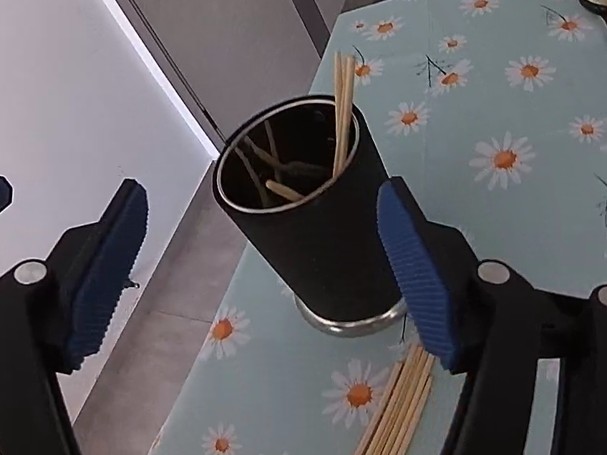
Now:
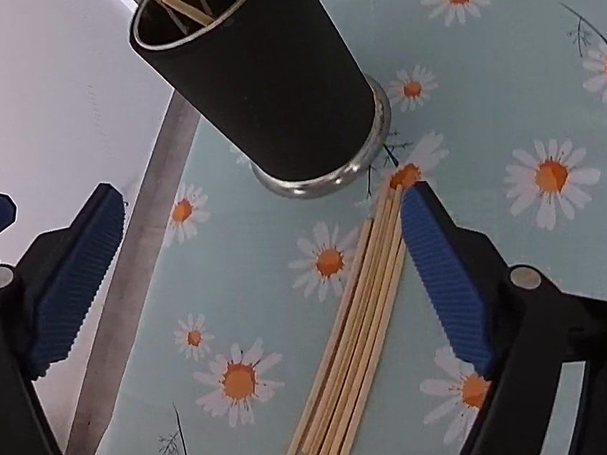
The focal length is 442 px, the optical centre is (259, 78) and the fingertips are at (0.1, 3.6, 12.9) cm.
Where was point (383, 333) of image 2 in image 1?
out of view
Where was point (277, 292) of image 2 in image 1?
[307, 415]
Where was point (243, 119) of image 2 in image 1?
[303, 270]
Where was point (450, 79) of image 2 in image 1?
[487, 241]
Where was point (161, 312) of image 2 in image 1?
[191, 418]
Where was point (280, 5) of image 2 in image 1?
[354, 181]
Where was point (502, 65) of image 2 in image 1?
[535, 232]
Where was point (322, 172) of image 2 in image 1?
[362, 316]
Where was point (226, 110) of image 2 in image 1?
[287, 259]
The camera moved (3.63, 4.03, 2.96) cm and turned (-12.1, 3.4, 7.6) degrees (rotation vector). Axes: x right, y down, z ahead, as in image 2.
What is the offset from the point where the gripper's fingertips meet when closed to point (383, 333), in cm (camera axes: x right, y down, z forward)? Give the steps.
Same point in image 1: out of view, so can't triangulate
Depth by eye ≈ 22.2 cm
Right of the camera ≈ 7.3 cm
Down from the camera ≈ 15.1 cm
From the fingertips = (right, down, depth) - fingertips = (7.3, 15.1, 22.2) - (0.1, 3.6, 12.9) = (7.2, 11.5, 9.3) cm
Would closing now pinch that exact spot? no
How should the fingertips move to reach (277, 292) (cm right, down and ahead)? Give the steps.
Same point in image 1: (307, 415)
Lens distortion: too large to triangulate
Depth by eye ≈ 27.7 cm
Right of the camera ≈ 1.2 cm
Down from the camera ≈ 14.7 cm
From the fingertips = (right, down, depth) - fingertips = (1.2, 14.7, 27.7) - (0.1, 3.6, 12.9) = (1.1, 11.1, 14.8) cm
Would closing now pinch that exact spot? no
